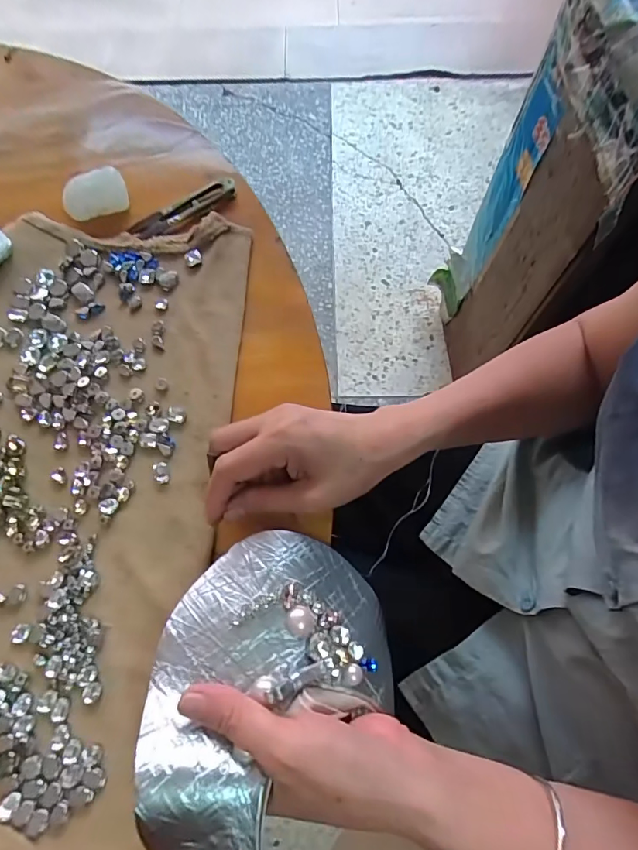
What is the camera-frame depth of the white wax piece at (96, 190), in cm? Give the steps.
Edges: (62, 203), (127, 187)
Actual size across the line of sight ≈ 5.8 cm
Size in pixels = √((127 − 62)² + (203 − 187)²) = 67 px
Focal length ≈ 460 px
Depth = focal length × actual size ÷ size in pixels = 460 × 5.8 ÷ 67 = 39.8 cm
